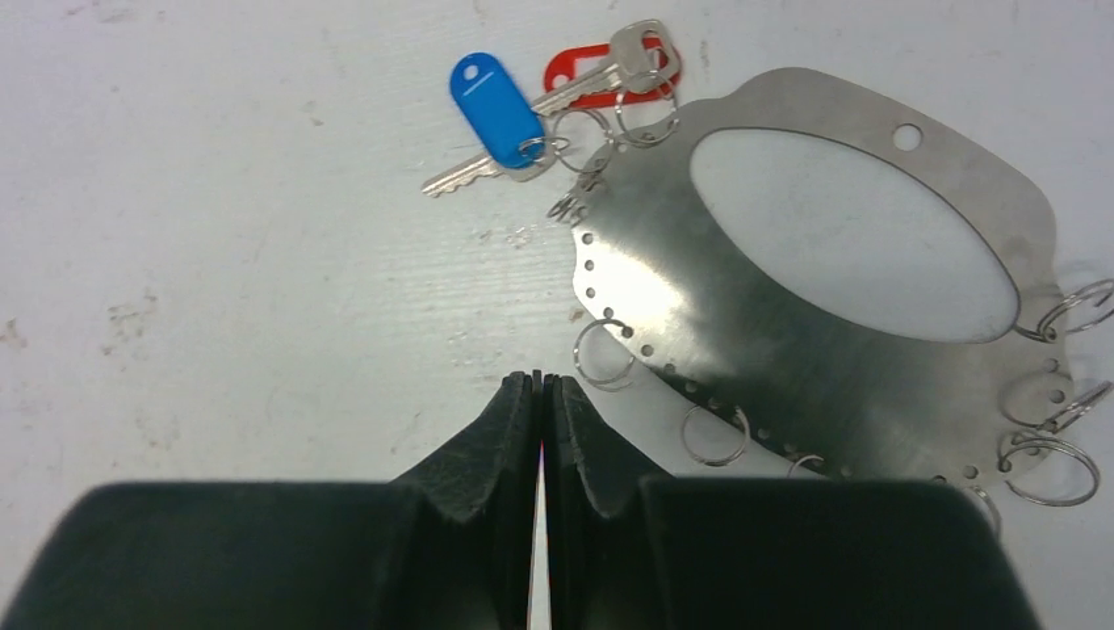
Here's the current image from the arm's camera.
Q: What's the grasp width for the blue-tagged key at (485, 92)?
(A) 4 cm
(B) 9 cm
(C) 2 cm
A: C
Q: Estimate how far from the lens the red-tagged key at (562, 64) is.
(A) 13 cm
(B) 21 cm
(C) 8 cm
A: B
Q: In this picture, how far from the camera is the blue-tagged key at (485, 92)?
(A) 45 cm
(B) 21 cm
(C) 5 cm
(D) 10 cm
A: B
